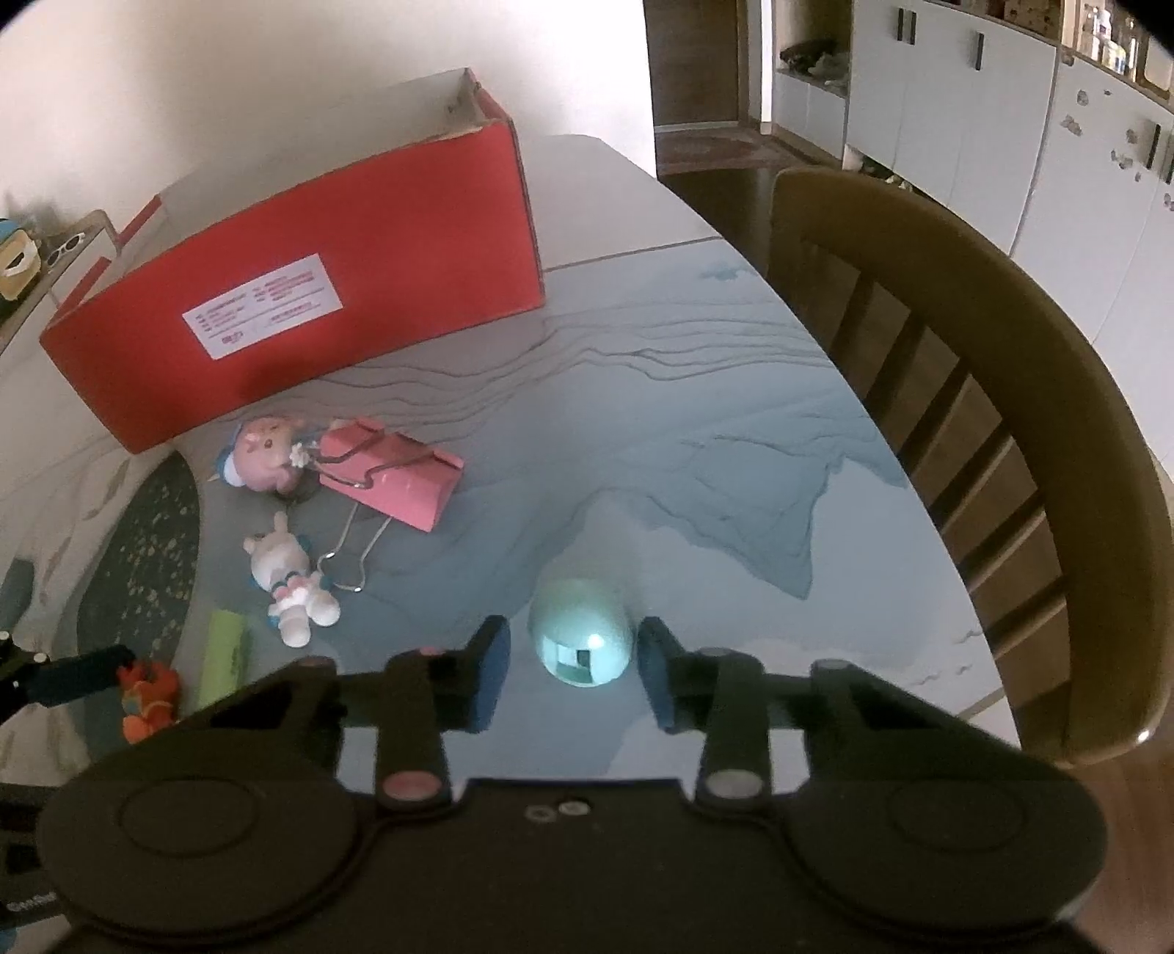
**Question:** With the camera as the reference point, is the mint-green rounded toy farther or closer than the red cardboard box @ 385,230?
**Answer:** closer

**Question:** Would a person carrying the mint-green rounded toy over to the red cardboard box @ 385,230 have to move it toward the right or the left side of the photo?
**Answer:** left

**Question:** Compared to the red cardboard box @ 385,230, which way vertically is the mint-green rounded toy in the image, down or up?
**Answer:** down

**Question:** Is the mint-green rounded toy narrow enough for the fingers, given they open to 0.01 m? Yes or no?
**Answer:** no

